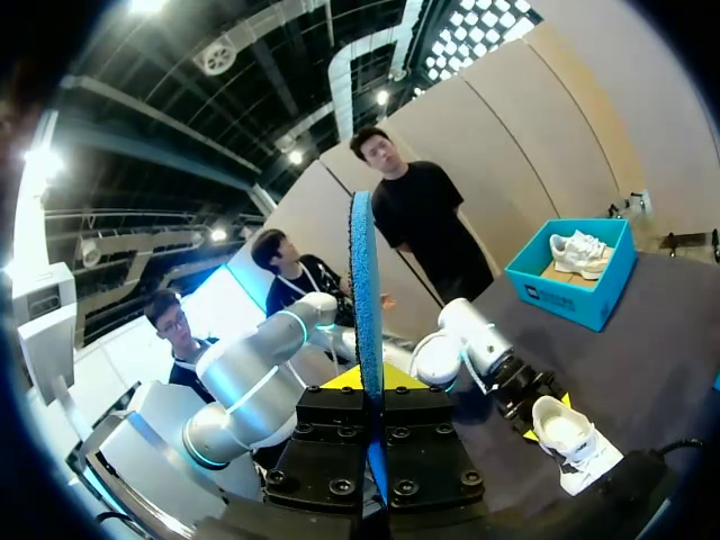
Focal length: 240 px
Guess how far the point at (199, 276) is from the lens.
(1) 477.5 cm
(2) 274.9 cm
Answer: 1
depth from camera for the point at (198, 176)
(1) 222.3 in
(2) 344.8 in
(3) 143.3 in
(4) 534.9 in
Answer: 3
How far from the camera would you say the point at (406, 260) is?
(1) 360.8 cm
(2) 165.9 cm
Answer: 2
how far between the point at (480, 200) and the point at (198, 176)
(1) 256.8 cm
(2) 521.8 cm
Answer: 2
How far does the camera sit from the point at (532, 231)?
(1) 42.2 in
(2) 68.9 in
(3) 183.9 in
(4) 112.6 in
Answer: 2
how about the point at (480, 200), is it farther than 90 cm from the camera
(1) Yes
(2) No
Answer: 1
